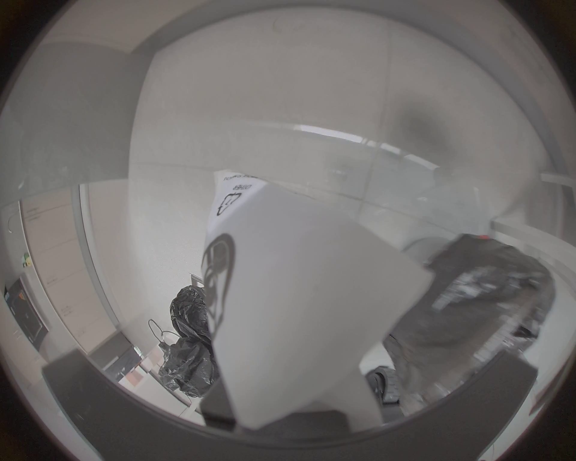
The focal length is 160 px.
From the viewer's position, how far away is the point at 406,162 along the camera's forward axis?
27.6 centimetres

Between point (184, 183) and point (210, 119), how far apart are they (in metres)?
0.211

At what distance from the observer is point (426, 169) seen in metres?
0.263

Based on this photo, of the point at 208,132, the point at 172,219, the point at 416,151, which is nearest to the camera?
the point at 416,151

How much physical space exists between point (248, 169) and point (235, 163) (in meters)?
0.042

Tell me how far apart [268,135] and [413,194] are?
366mm

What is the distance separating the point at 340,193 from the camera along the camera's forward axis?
336mm

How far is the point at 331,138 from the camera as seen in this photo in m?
0.306

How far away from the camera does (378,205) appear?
32.0 cm

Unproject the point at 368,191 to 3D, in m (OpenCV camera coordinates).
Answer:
(0.180, -0.088, 0.319)

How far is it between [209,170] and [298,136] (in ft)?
0.861

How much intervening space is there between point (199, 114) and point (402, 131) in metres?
0.537

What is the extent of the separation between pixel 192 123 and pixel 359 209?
20.92 inches

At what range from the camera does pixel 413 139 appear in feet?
0.839

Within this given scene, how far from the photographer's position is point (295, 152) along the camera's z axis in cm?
33.3

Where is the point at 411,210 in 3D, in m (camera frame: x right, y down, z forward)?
(0.288, -0.047, 0.301)

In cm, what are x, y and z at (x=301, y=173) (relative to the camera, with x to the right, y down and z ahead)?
(3.0, -13.1, 34.4)

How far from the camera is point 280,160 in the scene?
346 millimetres

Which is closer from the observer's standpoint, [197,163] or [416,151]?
[416,151]

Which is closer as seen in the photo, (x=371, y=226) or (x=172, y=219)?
(x=371, y=226)

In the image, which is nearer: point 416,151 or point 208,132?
point 416,151

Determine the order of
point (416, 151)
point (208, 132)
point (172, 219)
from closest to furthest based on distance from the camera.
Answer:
1. point (416, 151)
2. point (208, 132)
3. point (172, 219)

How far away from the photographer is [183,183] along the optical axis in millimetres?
427
